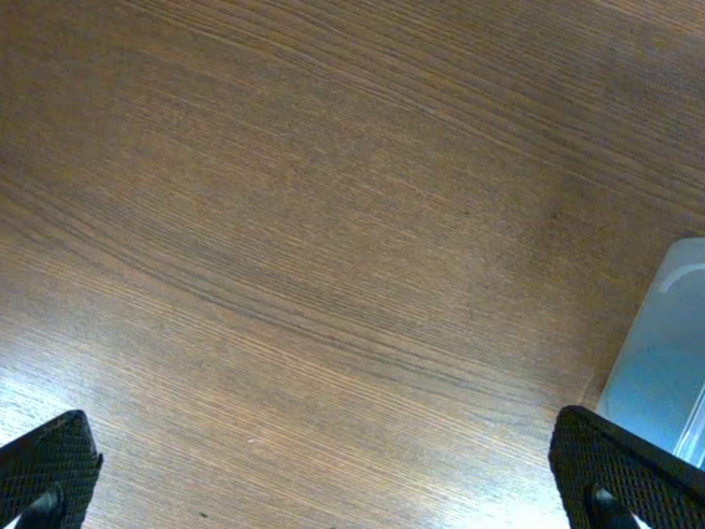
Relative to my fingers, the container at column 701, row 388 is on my right.
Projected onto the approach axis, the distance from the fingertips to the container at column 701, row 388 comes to 9 cm.
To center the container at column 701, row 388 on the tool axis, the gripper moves 17 cm to the right and 7 cm down.
